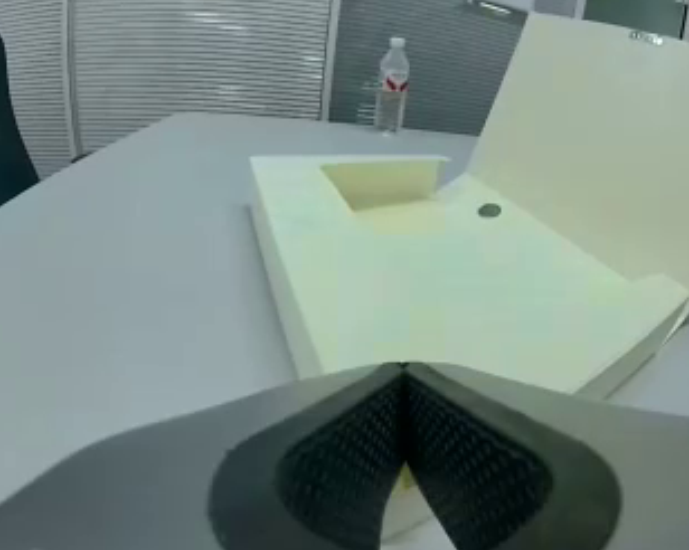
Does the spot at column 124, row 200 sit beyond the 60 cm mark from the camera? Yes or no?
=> No
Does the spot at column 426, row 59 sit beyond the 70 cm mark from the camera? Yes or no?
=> Yes
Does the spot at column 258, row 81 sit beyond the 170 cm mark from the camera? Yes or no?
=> No
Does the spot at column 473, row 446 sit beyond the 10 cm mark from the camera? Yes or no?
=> No
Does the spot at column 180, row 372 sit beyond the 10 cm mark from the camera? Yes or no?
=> Yes
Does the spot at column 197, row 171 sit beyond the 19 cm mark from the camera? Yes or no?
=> Yes
